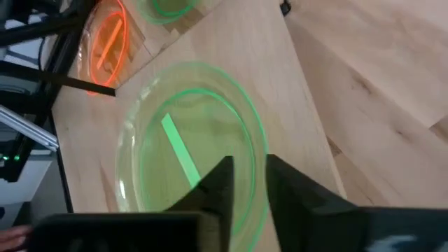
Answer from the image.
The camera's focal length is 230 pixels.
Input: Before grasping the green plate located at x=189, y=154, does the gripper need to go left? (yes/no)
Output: Yes.
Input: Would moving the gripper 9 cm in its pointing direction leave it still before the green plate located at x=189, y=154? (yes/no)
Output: No.
